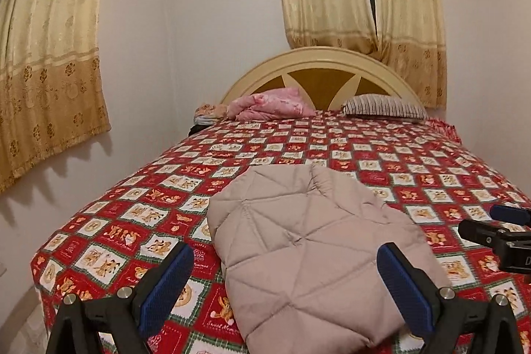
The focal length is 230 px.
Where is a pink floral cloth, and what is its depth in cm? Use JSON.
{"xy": [282, 103], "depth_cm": 139.9}
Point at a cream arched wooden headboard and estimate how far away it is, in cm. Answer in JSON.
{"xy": [328, 75], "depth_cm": 153.7}
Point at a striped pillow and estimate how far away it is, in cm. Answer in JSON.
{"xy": [364, 105], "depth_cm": 137.2}
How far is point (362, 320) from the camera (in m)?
0.17
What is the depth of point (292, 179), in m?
0.34
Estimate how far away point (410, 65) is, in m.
1.41
